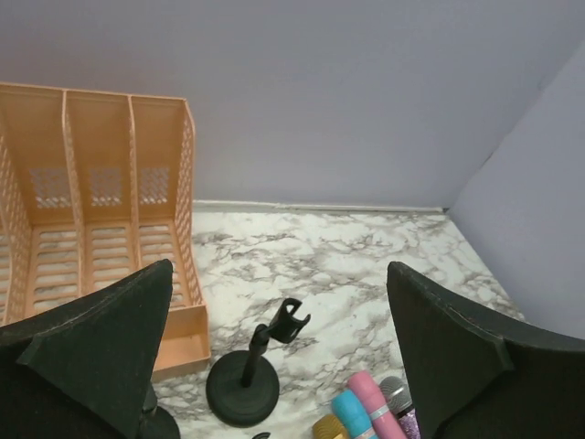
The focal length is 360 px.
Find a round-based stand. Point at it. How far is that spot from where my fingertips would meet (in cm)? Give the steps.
Where the fingertips would meet: at (279, 269), depth ~ 14.9 cm
Round-based stand: at (240, 406), depth ~ 51.2 cm
Ahead = object depth - fingertip depth = 51.2 - 14.9 = 36.3 cm
Right of the fingertips ~ -7.2 cm
Down from the fingertips ~ 24.4 cm
Total distance = sqrt(ahead**2 + right**2 + down**2) = sqrt(36.3**2 + (-7.2)**2 + 24.4**2) = 44.3 cm
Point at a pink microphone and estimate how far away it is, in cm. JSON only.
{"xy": [362, 384], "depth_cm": 56.7}
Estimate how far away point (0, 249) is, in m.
0.563
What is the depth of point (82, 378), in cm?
8.6
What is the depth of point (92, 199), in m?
0.633
